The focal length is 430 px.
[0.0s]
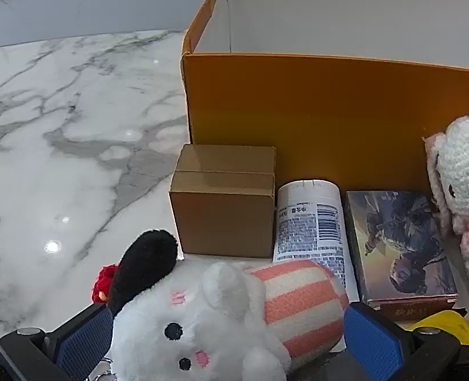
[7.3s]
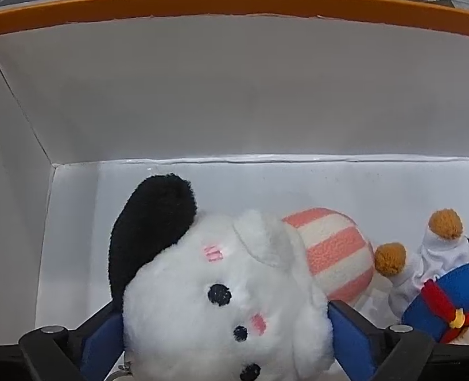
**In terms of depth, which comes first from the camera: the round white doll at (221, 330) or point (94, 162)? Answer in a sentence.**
Measured from the camera, the closer of the round white doll at (221, 330) and point (94, 162) is the round white doll at (221, 330).

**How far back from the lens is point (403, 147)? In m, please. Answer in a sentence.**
Point (403, 147) lies at roughly 0.236m from the camera.

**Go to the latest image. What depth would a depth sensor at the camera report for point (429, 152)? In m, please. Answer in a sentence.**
In camera coordinates, point (429, 152) has a depth of 0.241m.

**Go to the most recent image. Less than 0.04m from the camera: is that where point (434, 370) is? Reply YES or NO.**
NO

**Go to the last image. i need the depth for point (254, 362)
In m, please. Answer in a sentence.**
The distance from the camera to point (254, 362) is 0.122m.

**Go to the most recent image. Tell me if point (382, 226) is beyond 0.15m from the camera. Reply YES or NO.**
YES

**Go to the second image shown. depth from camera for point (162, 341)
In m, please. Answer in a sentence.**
In camera coordinates, point (162, 341) has a depth of 0.120m.

